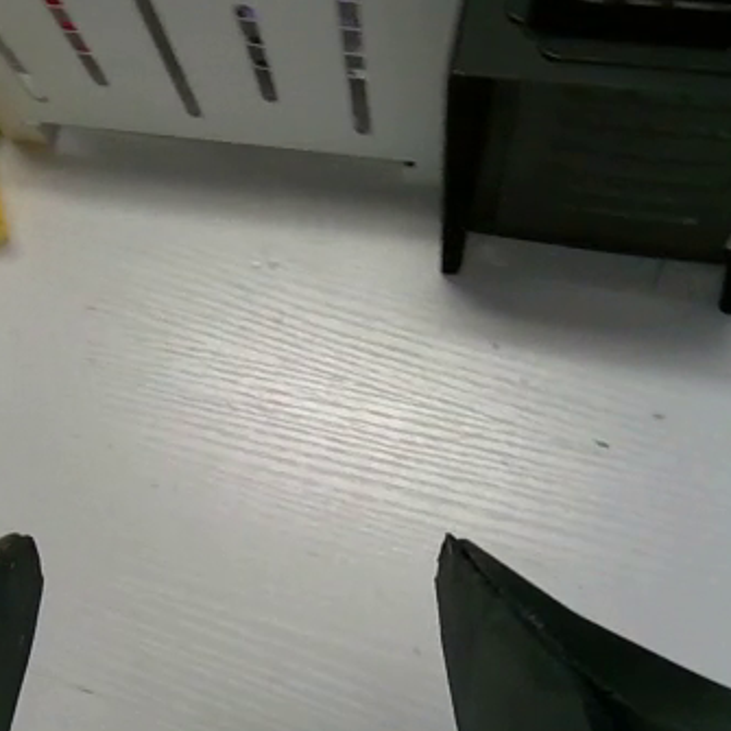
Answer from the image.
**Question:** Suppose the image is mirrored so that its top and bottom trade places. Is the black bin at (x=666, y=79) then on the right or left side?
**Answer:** right

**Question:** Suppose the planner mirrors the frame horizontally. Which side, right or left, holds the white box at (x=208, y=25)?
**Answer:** right

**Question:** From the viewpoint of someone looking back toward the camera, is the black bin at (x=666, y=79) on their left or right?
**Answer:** left

